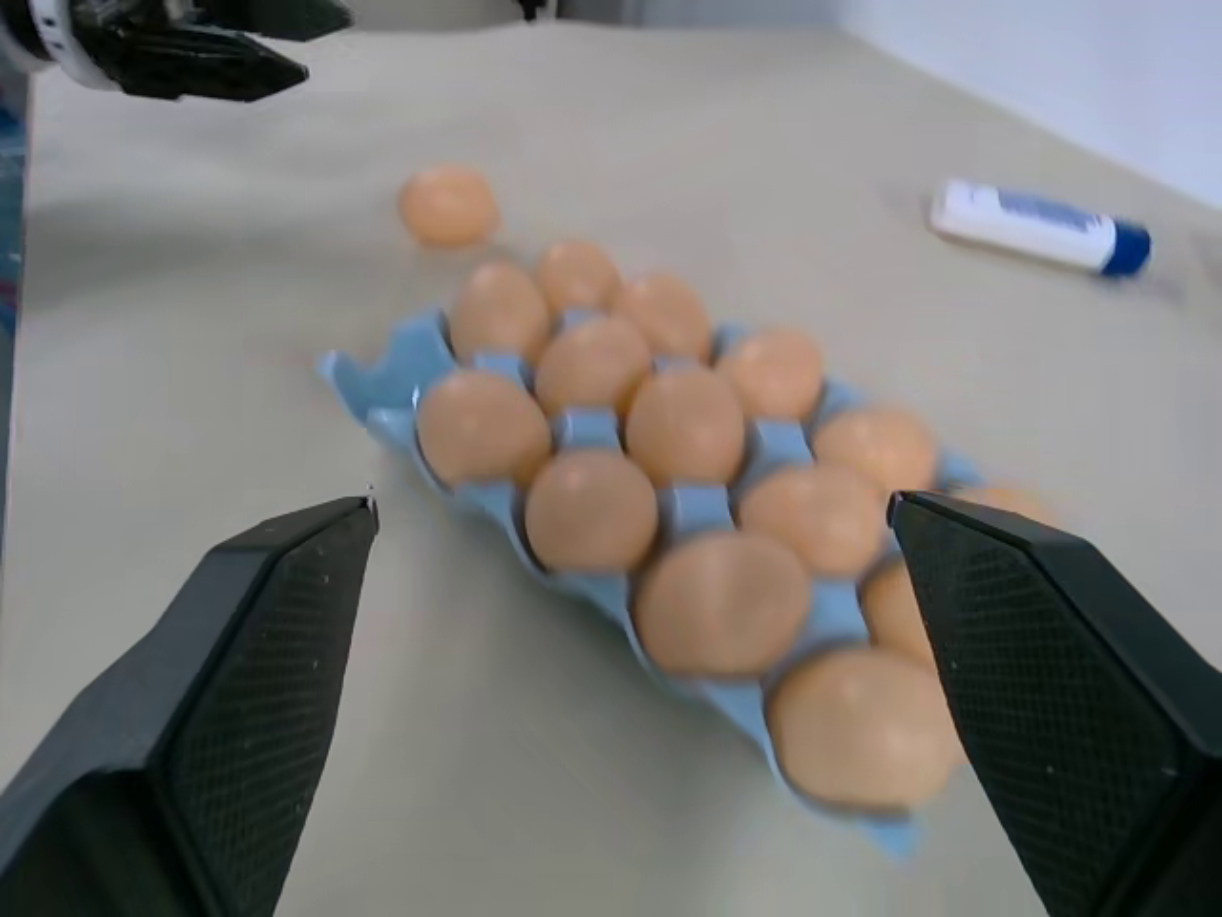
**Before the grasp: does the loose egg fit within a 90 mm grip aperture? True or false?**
True

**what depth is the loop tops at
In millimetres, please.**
I can't see the loop tops here.

